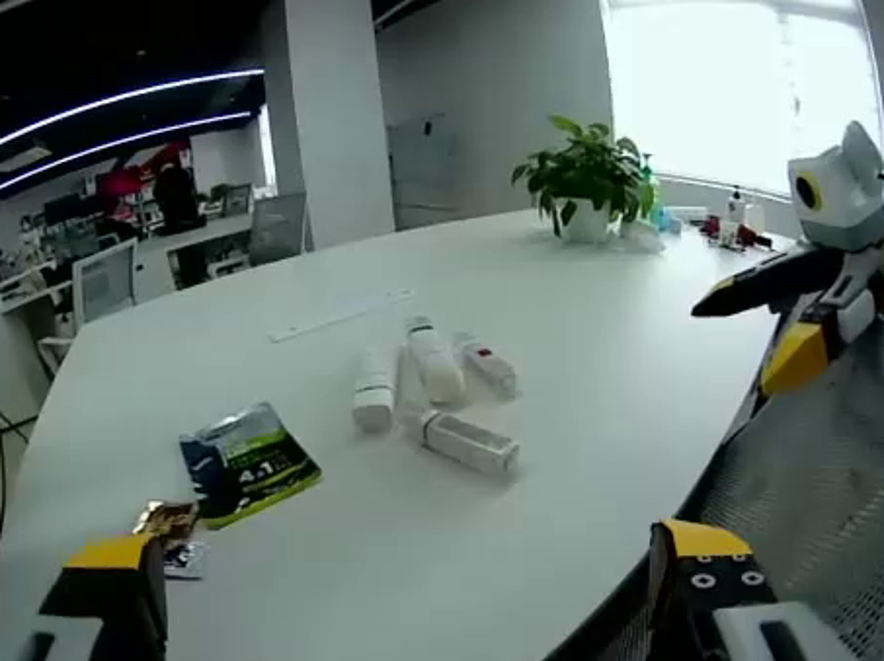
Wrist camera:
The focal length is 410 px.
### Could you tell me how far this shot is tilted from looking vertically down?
66 deg

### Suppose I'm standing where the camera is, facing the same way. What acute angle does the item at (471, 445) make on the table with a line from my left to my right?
42 deg

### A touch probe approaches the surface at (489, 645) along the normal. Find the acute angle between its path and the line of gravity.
0 deg

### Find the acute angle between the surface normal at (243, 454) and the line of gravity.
1 deg

